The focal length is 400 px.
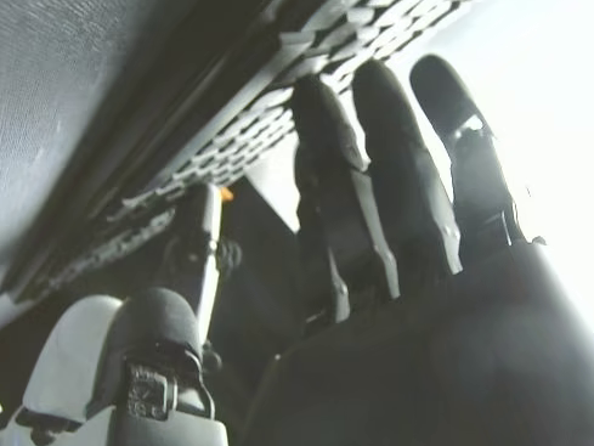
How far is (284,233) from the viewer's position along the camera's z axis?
596 millimetres

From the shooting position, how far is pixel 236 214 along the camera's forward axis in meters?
0.59

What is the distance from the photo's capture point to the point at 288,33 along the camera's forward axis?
0.11m

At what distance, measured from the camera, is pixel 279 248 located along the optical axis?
23.42 inches

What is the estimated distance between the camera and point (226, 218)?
59.4 cm

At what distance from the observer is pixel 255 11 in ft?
0.32

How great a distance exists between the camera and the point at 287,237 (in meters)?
0.60

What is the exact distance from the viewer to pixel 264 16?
0.326ft

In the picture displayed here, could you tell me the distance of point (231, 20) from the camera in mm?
101
